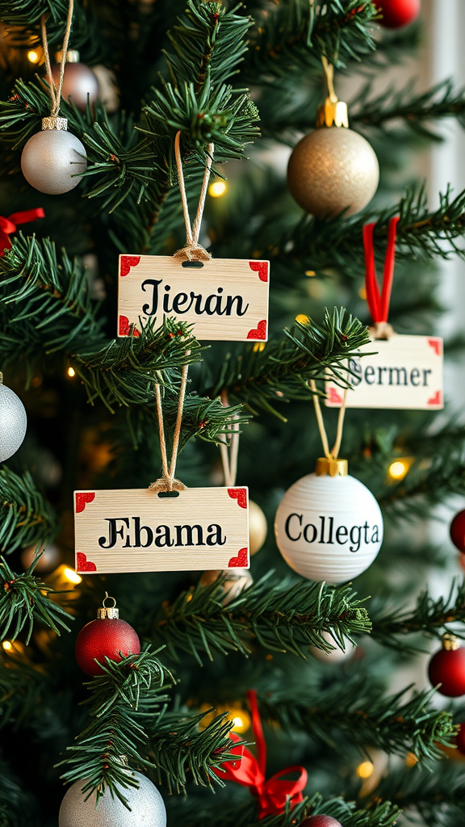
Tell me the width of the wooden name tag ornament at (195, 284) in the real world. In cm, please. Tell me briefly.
10.6cm
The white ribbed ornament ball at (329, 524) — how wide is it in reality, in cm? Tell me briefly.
Around 7.8cm across.
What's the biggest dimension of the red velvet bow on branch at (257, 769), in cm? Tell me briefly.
Somewhere around 8.9cm.
